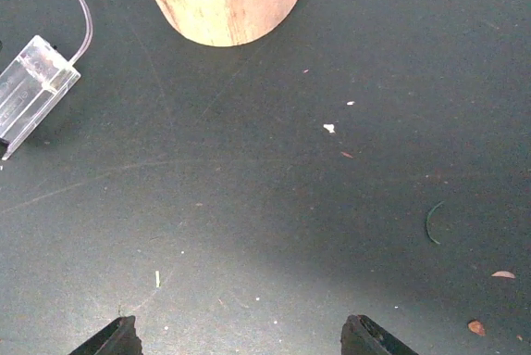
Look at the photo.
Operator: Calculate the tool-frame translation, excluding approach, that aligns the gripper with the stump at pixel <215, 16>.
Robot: Left by 1.4 centimetres, up by 8.0 centimetres.
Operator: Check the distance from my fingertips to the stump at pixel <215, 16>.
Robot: 16.6 centimetres.
